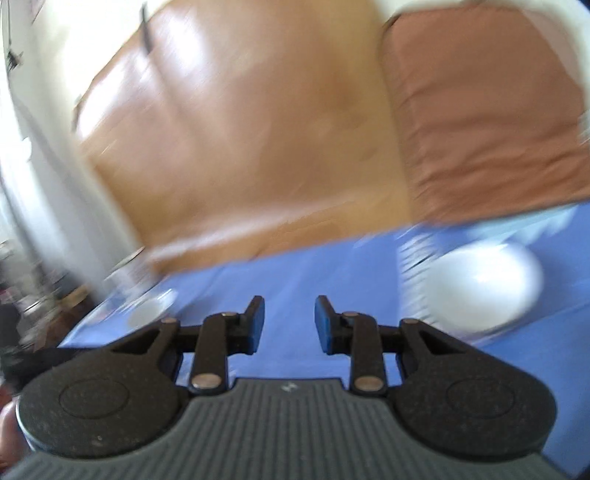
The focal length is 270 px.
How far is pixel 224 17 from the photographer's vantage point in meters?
0.351

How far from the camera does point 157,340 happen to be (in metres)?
0.072

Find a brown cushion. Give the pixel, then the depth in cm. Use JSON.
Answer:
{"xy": [479, 111], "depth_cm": 29.5}

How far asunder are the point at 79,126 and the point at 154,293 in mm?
540

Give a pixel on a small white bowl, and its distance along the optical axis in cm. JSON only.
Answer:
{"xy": [151, 310], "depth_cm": 41.2}

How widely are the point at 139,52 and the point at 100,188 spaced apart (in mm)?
422

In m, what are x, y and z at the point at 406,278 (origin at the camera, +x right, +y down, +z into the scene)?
(0.133, 0.046, 0.282)

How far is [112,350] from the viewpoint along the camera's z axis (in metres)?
0.064

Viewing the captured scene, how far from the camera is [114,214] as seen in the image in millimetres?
717

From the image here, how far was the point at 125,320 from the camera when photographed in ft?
1.606

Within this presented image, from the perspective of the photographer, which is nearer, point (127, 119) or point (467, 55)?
point (467, 55)

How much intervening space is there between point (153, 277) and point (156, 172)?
0.248 m

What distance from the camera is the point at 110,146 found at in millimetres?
571

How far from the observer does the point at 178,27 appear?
38.2 centimetres

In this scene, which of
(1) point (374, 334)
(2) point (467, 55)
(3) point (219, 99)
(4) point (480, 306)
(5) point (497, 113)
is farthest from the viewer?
(3) point (219, 99)

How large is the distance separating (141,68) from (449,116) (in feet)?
1.938

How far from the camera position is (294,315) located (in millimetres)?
310

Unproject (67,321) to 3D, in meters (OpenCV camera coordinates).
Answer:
(-0.672, 0.258, 0.613)

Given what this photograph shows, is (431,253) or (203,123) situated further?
(203,123)
